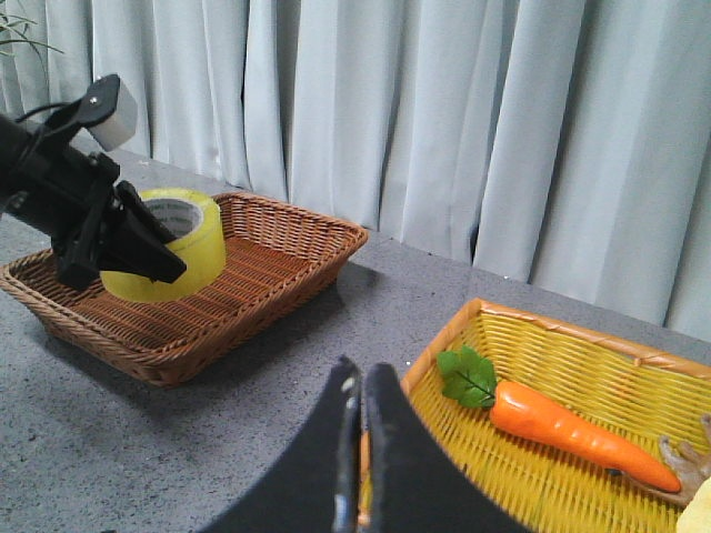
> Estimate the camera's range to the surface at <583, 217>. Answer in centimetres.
Around 66.5 cm
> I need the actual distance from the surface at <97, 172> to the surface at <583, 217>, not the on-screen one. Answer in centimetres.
Around 53.6 cm
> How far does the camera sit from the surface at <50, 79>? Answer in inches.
Around 46.9 in
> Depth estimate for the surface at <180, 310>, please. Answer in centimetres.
Around 58.3 cm
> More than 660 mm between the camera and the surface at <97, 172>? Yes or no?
No
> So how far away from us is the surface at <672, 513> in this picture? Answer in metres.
Around 0.393 m
